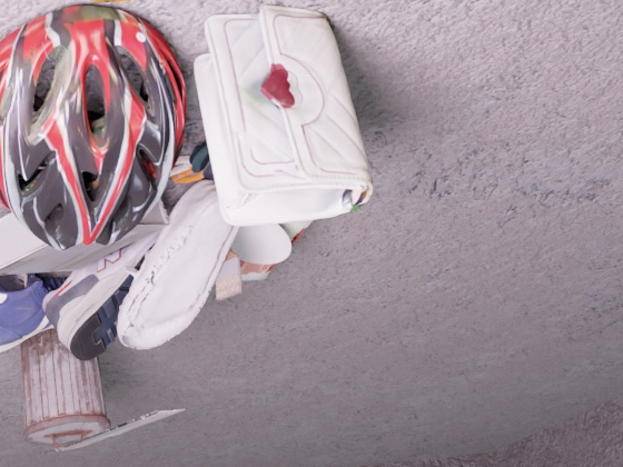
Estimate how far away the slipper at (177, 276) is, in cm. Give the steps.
Edges: (213, 183), (126, 346)
Actual size across the line of sight ≈ 23.2 cm
Apparent size = √((213 − 126)² + (346 − 183)²) = 185 px
Focal length ≈ 1020 px
Depth = focal length × actual size / apparent size = 1020 × 23.2 / 185 = 127.9 cm
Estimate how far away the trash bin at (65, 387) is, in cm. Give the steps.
Edges: (52, 329), (52, 446)
Actual size across the line of sight ≈ 18.2 cm
Apparent size = 446 − 329 = 117 px
Depth = focal length × actual size / apparent size = 1020 × 18.2 / 117 = 158.7 cm
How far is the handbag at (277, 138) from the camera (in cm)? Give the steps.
Edges: (264, 5), (308, 221)
Actual size across the line of sight ≈ 20.9 cm
Apparent size = √((308 − 264)² + (221 − 5)²) = 220 px
Depth = focal length × actual size / apparent size = 1020 × 20.9 / 220 = 96.9 cm
